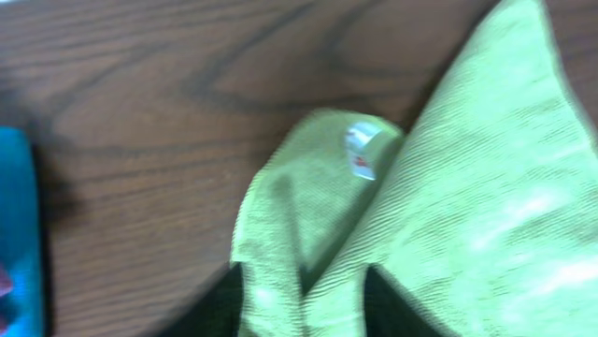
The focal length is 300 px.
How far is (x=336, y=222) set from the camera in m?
0.193

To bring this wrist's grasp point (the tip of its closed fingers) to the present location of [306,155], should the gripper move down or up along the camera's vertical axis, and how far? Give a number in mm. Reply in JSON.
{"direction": "up", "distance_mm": 42}

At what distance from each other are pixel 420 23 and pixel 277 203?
157 mm

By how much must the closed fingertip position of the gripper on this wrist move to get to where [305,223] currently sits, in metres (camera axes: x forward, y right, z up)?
(0.096, 0.003, 0.000)

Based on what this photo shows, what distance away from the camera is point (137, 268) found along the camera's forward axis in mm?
196

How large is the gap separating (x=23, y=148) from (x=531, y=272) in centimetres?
33.3

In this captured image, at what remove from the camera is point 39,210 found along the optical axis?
0.662 ft

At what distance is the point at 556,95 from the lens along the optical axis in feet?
0.645

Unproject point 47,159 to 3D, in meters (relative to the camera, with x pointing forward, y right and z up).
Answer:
(0.206, -0.175, 0.006)

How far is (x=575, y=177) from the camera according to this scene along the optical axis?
190mm

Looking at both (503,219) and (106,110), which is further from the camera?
(106,110)

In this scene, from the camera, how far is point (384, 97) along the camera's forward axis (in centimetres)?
20.4

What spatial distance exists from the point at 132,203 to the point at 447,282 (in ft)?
0.686

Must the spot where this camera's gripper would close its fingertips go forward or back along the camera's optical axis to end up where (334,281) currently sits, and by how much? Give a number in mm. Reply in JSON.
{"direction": "forward", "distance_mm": 75}

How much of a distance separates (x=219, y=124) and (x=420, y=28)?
153mm

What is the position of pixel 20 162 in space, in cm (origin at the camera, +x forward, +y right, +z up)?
(19.3, -18.1, 0.4)

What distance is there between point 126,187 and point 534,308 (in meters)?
0.269

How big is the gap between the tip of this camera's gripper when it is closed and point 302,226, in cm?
9.6

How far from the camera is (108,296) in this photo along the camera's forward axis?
7.67 inches

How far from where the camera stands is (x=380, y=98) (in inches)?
8.04

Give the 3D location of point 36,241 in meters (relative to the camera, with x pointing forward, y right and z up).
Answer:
(0.192, -0.170, -0.046)

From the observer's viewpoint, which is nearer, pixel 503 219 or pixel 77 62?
pixel 503 219

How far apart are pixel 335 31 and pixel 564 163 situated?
0.172m

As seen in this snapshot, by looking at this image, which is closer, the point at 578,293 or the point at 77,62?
the point at 578,293

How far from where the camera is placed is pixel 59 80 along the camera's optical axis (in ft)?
0.694
